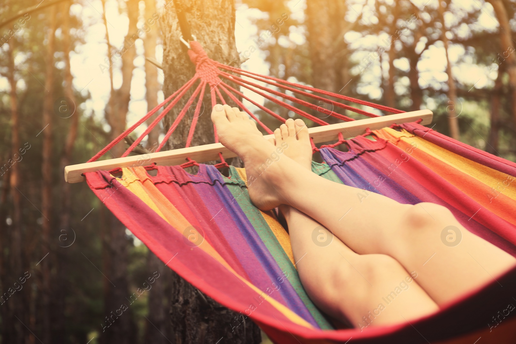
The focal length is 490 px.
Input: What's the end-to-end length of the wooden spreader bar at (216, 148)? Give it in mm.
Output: 780 millimeters.
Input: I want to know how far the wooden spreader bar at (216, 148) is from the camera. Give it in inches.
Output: 40.3 inches.
